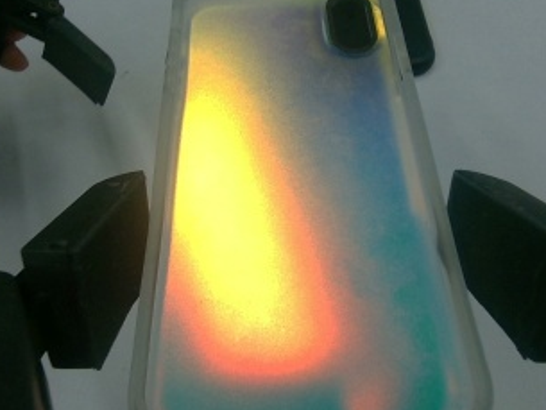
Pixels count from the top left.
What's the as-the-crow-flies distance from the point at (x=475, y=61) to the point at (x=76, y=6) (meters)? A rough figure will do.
My estimate is 0.35 meters.
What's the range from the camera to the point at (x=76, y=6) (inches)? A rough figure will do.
Roughly 14 inches from the viewpoint.
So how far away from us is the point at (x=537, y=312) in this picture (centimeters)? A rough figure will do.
7 centimeters or so.
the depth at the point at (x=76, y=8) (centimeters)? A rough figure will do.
The point at (x=76, y=8) sits about 36 centimeters away.
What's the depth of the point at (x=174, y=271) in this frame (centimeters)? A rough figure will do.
Somewhere near 9 centimeters.
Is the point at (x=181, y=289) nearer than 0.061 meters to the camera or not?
No.
